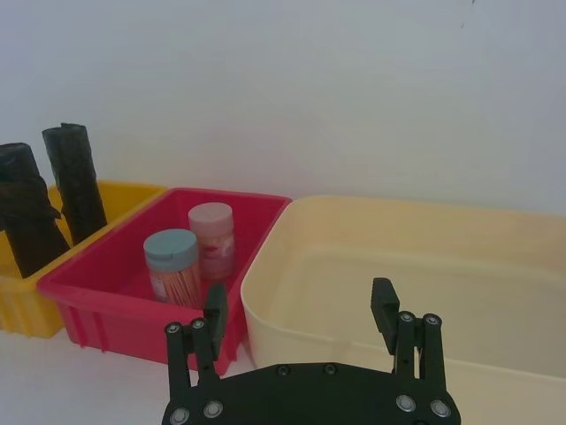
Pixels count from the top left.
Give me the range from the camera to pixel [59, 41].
0.515 m
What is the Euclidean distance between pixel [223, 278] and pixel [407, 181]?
0.280 m
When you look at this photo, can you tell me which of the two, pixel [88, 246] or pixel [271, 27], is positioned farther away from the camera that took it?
pixel [271, 27]
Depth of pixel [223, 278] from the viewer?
0.412 m
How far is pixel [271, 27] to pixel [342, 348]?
0.394 m
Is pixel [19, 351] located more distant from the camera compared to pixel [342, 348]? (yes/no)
yes
